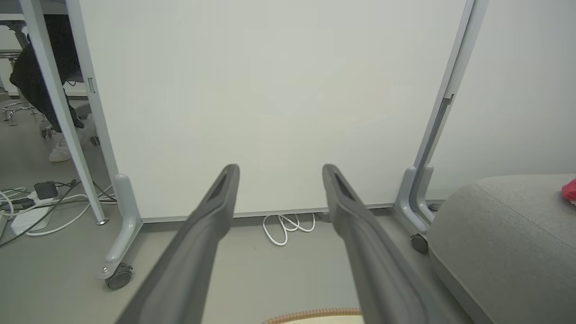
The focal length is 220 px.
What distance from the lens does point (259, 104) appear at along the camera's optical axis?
1.992 feet

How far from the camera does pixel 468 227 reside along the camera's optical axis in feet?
1.640

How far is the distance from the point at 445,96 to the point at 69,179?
162.2 cm

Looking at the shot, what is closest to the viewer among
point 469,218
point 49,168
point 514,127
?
point 469,218

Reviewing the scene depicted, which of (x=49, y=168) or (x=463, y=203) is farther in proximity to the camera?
(x=49, y=168)

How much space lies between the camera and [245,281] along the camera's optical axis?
0.618m

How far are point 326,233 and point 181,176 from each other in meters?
0.533

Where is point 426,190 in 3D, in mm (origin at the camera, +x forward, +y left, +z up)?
(860, -554, -141)

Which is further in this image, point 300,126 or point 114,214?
point 114,214

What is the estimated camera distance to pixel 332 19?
1.792 feet

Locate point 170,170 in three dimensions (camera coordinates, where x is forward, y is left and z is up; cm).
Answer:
(64.9, 34.2, -4.5)

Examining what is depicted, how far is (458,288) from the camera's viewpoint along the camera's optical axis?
1.718ft

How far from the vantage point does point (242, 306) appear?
21.78 inches

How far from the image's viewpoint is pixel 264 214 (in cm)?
77.4

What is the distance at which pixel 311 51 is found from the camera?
572 mm

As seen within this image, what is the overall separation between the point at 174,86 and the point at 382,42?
559 millimetres

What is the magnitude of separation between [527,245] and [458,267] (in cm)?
17.2

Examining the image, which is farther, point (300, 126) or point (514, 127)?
point (514, 127)

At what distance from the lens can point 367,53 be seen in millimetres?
597

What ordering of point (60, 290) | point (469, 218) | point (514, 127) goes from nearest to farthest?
point (469, 218)
point (60, 290)
point (514, 127)

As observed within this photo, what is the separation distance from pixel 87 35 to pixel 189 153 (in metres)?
0.354

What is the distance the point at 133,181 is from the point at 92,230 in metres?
0.305

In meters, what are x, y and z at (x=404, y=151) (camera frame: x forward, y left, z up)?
(0.760, -0.409, 0.012)
